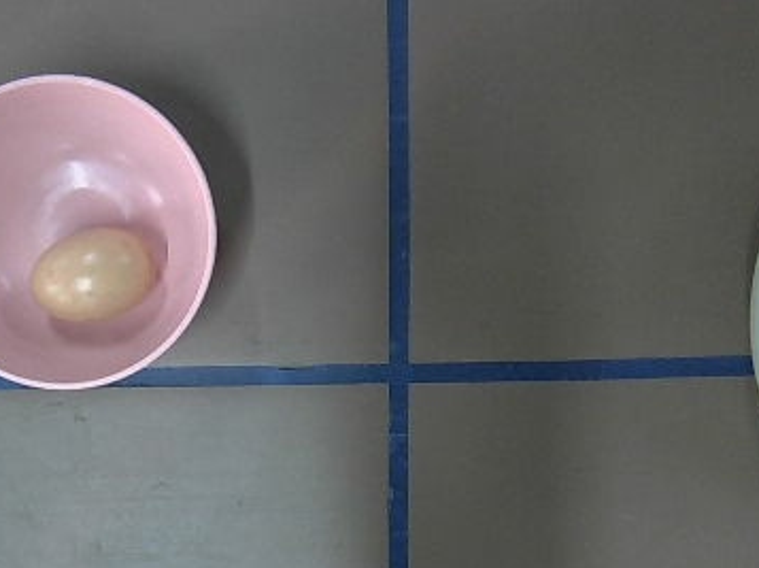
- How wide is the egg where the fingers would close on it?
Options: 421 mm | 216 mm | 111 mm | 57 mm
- 57 mm
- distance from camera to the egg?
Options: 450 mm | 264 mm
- 450 mm
